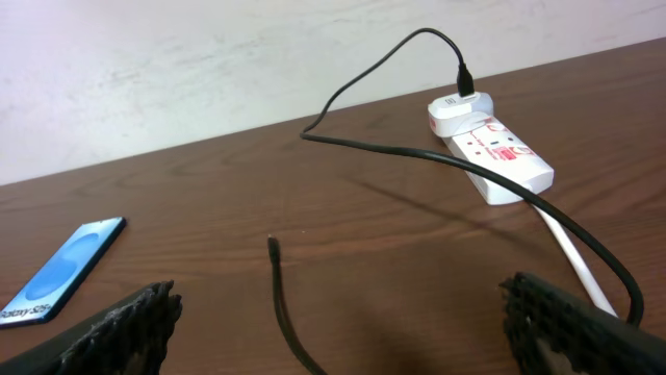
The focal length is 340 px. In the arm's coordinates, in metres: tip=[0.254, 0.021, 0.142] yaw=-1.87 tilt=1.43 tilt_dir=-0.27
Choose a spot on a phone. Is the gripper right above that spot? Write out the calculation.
Phone: pixel (37, 302)
Going straight down, the gripper lands: below the picture
Error right in the picture ≈ -0.356 m
Error up in the picture ≈ 0.169 m
Picture right, in the arm's axes = (cos(yaw), sin(yaw)) = (cos(-1.87), sin(-1.87)) = (-0.295, -0.956)
Picture up, in the arm's axes = (-sin(yaw), cos(yaw)) = (0.956, -0.295)
Move = error right × picture right + error up × picture up = -0.356 × (-0.295, -0.956) + 0.169 × (0.956, -0.295) = (0.267, 0.290) m
New position = tip + move = (0.254, 0.021) + (0.267, 0.290) = (0.521, 0.311) m
Length of the move = √(0.267² + 0.290²) = 0.394 m
Lined up (within 0.02 m)? 0.394 ≥ 0.02, so no
